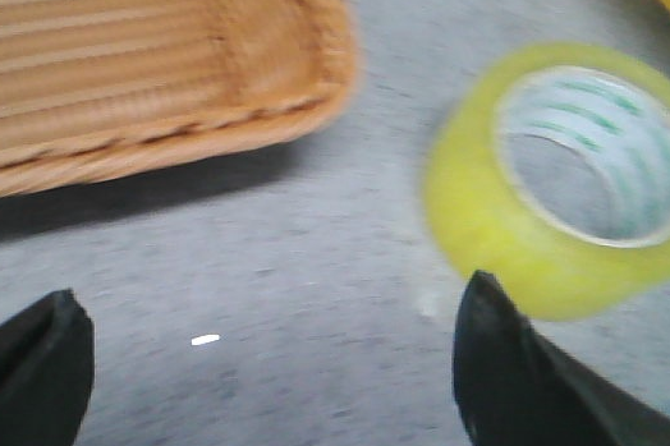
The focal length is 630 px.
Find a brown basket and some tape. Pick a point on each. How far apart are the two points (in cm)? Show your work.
Brown basket: pixel (56, 54), depth ≈ 28.1 cm
Tape: pixel (586, 99), depth ≈ 27.7 cm
Offset across the image ≈ 23.5 cm
Depth offset = 28.1 - 27.7 = 0.4 cm
Distance = √(offset across the image² + depth offset²) = √(23.5² + 0.4²) = 23.5 cm
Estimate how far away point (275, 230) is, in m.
0.266
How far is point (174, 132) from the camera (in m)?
0.207
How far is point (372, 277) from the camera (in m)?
0.263
